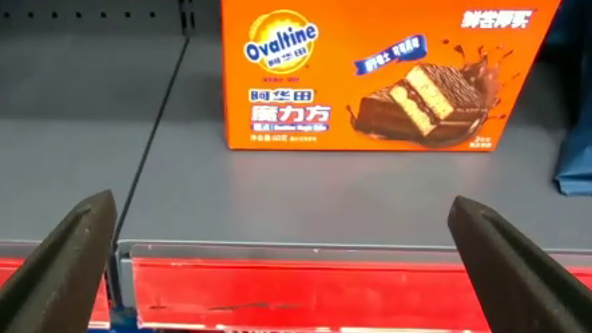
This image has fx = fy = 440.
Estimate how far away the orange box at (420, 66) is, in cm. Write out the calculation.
True size ≈ 17.7 cm
Edges: (223, 66), (531, 66)
Size in the image = 531 − 223 = 308 px
Distance from the camera = focal length × true size / size in the image = 440 × 17.7 / 308 = 25.3 cm
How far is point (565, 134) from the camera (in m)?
0.30
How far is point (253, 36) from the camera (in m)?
0.24
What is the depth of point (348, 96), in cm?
26.6
